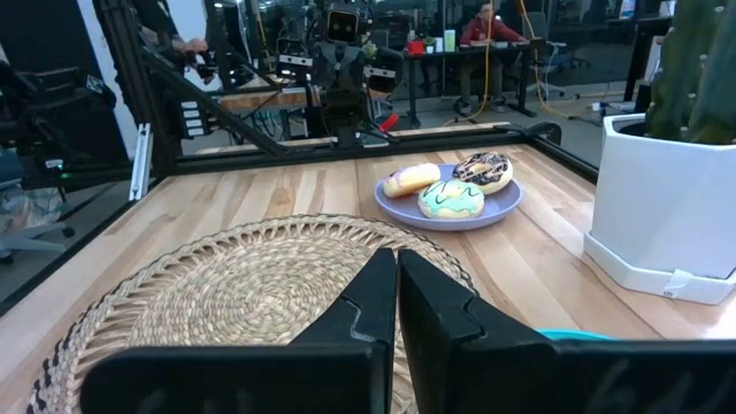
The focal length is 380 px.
**Question:** Exercise: find the lateral displacement from the fingertips to the purple plate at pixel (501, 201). Answer in inches. No need to be exact.
**Answer:** 7 inches to the right

**Question:** How far does the hand need to go straight ahead to be even with the purple plate in inches? No need to be exact.
**Answer:** 15 inches

